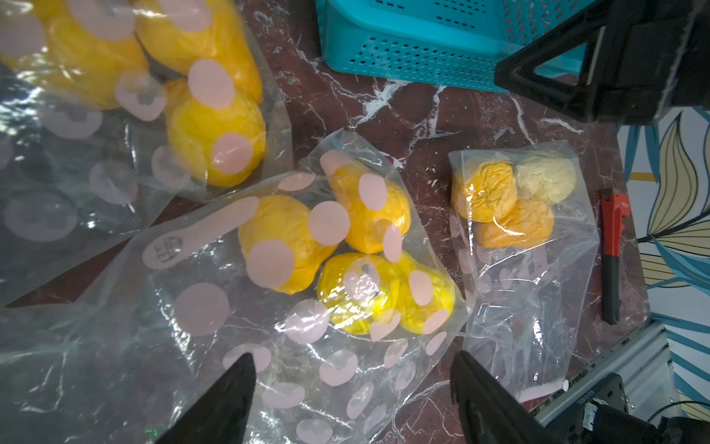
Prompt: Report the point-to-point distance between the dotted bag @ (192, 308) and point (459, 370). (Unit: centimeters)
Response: The estimated distance from point (459, 370) to the dotted bag @ (192, 308) is 13cm.

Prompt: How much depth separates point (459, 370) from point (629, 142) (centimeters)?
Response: The difference in camera distance, point (629, 142) minus point (459, 370), is 43cm.

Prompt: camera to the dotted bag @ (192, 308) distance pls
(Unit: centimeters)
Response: Along the camera's viewing axis, the dotted bag @ (192, 308) is 13cm out.

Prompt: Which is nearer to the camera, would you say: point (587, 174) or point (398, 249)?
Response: Of point (587, 174) and point (398, 249), the camera is closer to point (398, 249).

